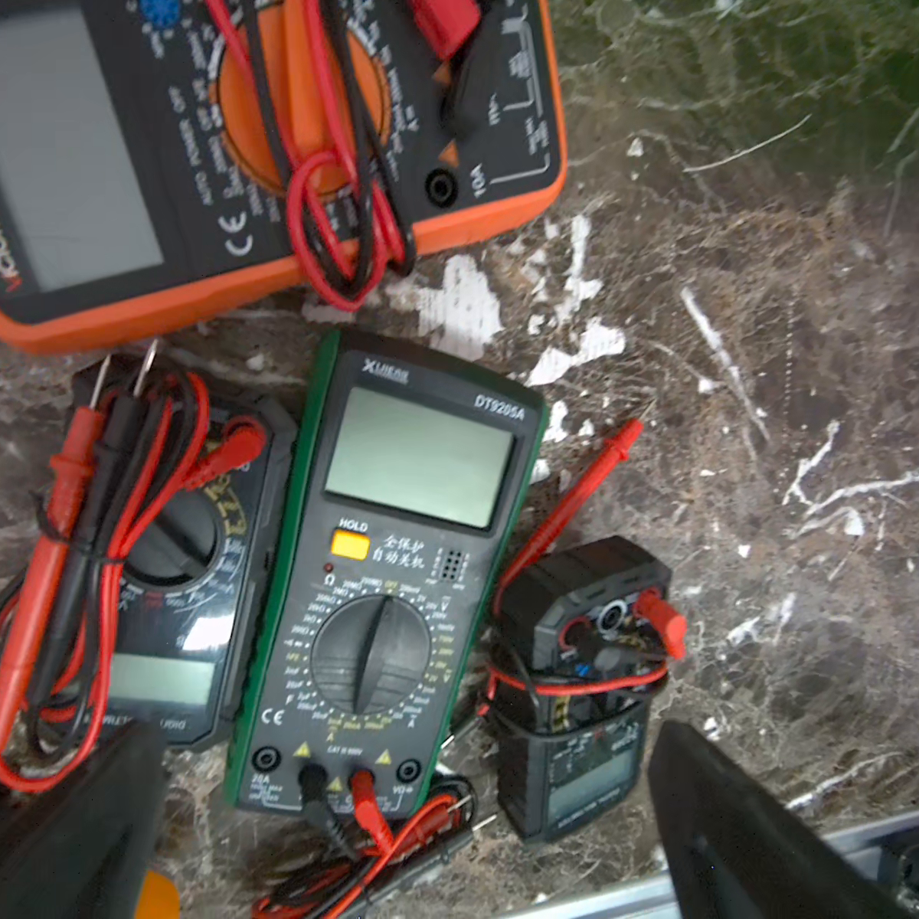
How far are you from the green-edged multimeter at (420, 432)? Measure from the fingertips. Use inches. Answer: 3.9
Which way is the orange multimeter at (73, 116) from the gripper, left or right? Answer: left
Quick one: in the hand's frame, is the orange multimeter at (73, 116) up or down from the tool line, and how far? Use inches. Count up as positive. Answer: 4.0
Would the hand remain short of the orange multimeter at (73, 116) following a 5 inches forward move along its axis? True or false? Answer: false
